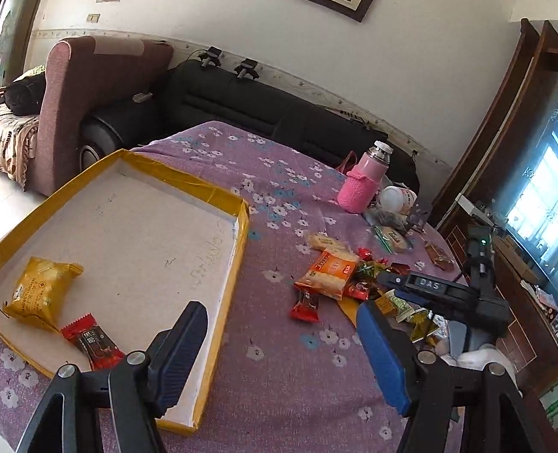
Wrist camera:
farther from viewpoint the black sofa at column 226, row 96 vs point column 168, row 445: black sofa at column 226, row 96
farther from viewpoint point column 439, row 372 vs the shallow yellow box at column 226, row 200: shallow yellow box at column 226, row 200
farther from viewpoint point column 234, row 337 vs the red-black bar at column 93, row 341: point column 234, row 337
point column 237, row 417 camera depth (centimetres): 17.9
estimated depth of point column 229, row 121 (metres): 1.499
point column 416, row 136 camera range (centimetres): 170.5
